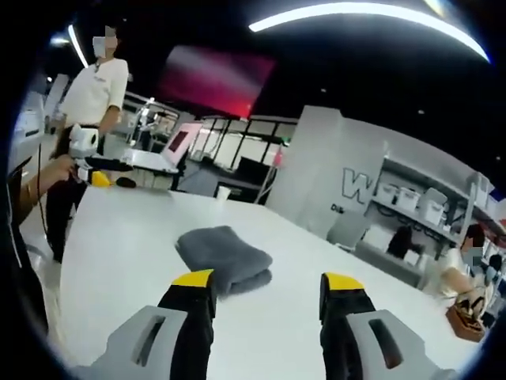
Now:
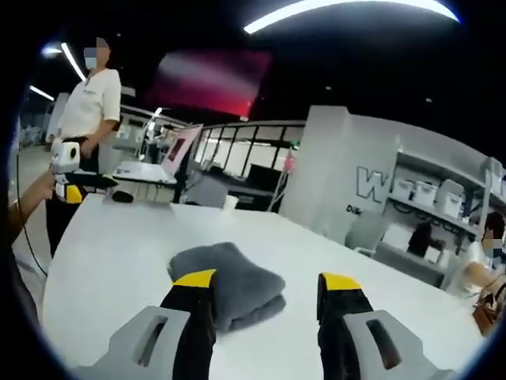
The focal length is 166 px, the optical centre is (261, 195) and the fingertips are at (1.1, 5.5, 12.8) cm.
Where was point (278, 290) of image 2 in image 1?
[266, 265]
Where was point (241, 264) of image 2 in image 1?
[237, 243]
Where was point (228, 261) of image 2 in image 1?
[227, 241]
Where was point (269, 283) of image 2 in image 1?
[260, 259]
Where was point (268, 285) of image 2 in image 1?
[259, 260]
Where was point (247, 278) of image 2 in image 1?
[243, 253]
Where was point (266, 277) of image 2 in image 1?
[257, 254]
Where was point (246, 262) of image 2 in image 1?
[241, 242]
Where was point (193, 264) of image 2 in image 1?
[198, 242]
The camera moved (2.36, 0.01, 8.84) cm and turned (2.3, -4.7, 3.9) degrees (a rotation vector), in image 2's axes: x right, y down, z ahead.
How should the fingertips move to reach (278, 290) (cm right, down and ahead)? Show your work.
In image 1: (266, 265)
Lens distortion: too large to triangulate
Depth ≈ 28.9 cm
Right of the camera ≈ 3.4 cm
Down from the camera ≈ 18.9 cm
From the fingertips = (right, down, depth) - fingertips = (3.4, 18.9, 28.9) - (1.1, 5.5, 12.8) = (2.3, 13.4, 16.1) cm
Between the fingers? no
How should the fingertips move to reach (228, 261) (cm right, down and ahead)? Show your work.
In image 1: (227, 241)
Lens distortion: small
With the camera's turn undone = (227, 241) rotated by (-2.3, 4.7, -3.9) degrees = (244, 249)
Parallax in x = 244 - 228 = 16 px
Pixels from centre = 244 - 261 = -17 px
Depth = (focal length * move right - pixels from centre * move ahead) / parallax = (166 * 2.36 - (-17) * 8.84) / 16 = (391.76 - (-150.28)) / 16 = 542.04 / 16 = 33.9 cm
Right of the camera ≈ -7.1 cm
Down from the camera ≈ 14.5 cm
From the fingertips = (right, down, depth) - fingertips = (-7.1, 14.5, 33.9) - (1.1, 5.5, 12.8) = (-8.2, 9.0, 21.1) cm
Between the fingers? no
